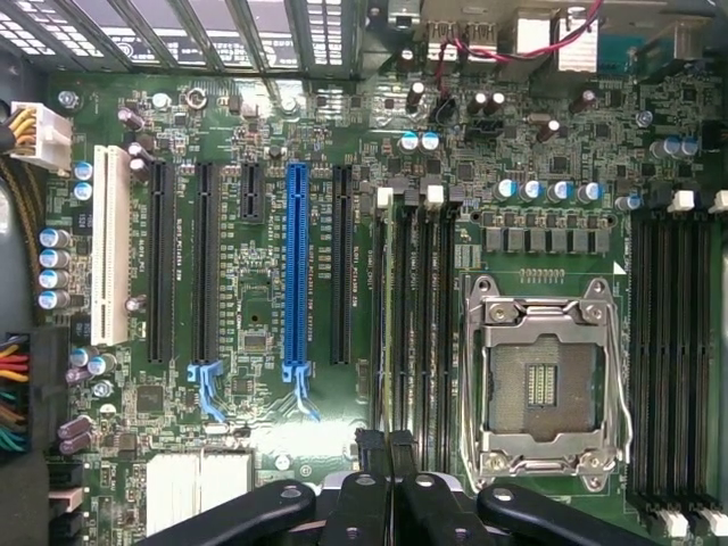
Question: Which one is more in the foreground, point (143, 151) or point (440, 524)?
Answer: point (440, 524)

Question: Along the viewing direction, how far away is point (82, 267) in m? Roughly is fine. Digits only.
Answer: 0.20

Question: Camera-to-point (505, 208) range in m? Roughly is fine. Digits only.
Answer: 0.21

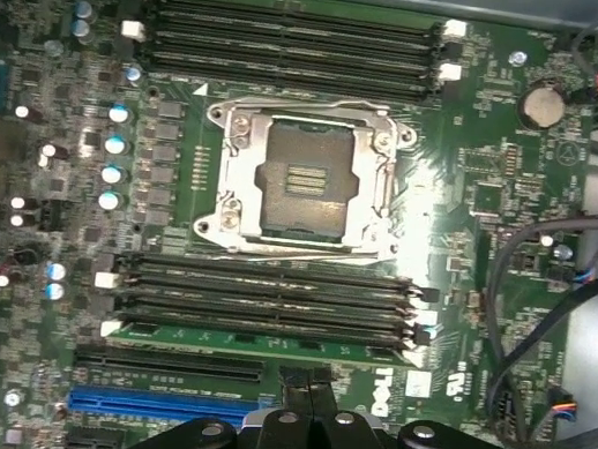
Question: Along the viewing direction, how far away is point (387, 1) in m? Roughly is fine. Digits only.
Answer: 0.22

Question: Camera-to-point (98, 308) range in m? Roughly is fine. Digits only.
Answer: 0.22

